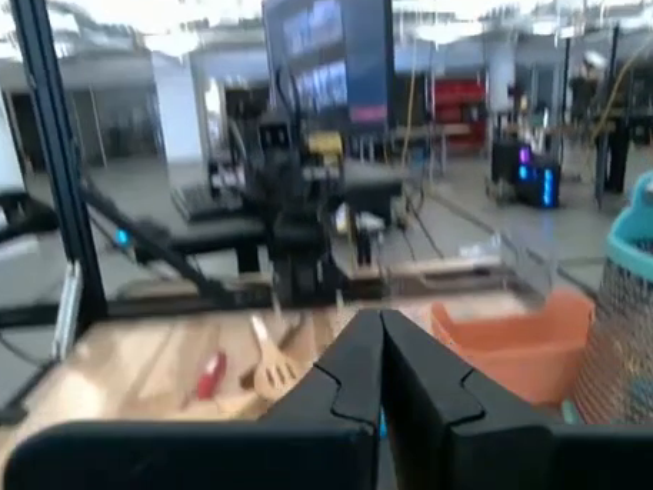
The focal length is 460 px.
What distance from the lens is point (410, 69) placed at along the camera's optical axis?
17.082 feet

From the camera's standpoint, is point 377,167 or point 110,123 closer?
point 377,167

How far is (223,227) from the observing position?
3.686ft

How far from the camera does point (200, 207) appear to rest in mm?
1228

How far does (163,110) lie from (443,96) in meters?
3.078

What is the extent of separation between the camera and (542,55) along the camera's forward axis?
512.0 centimetres

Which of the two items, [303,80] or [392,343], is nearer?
[392,343]

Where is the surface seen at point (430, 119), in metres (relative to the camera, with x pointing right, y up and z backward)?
(1.206, 1.451, -5.338)

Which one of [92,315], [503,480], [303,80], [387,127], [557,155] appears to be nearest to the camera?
[503,480]

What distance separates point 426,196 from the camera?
17.836 ft

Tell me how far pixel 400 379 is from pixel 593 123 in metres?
5.597

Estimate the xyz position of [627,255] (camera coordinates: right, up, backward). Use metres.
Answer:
(0.241, -0.008, -0.364)

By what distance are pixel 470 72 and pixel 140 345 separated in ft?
17.643

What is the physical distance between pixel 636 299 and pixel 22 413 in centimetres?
64.3

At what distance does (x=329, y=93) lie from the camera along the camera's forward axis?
118.3 centimetres

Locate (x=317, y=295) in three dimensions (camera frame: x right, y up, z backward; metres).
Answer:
(-0.014, -0.087, -0.807)

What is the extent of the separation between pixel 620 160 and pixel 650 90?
70.5 cm

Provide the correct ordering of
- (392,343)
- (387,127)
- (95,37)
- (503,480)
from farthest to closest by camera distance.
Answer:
(95,37) > (387,127) > (392,343) > (503,480)

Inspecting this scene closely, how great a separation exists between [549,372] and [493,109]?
17.686ft

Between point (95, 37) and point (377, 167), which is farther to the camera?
point (95, 37)

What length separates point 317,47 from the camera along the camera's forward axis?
3.942 ft

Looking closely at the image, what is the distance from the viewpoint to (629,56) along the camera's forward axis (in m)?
4.863

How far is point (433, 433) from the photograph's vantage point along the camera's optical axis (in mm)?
63
